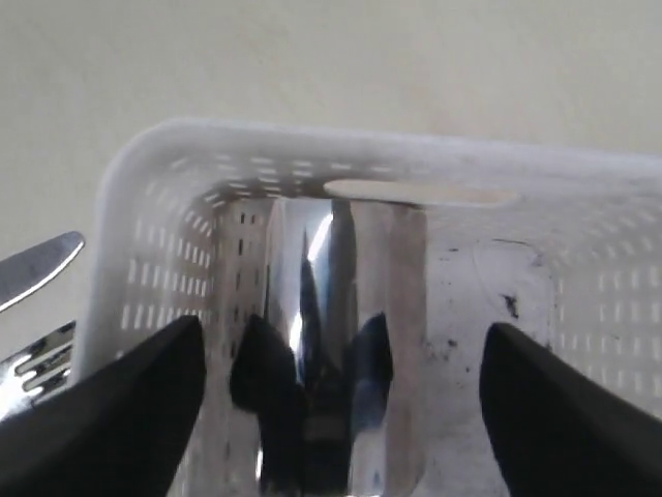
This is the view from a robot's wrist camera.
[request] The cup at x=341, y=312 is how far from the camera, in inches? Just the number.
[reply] 5.0
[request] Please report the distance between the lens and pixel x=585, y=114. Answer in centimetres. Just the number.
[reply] 20.4
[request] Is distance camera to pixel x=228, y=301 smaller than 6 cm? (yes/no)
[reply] No.
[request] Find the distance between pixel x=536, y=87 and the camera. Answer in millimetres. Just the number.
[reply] 205
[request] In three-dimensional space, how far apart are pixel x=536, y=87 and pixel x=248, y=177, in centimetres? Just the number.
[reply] 13.6
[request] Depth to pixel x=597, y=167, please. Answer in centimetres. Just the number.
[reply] 10.9
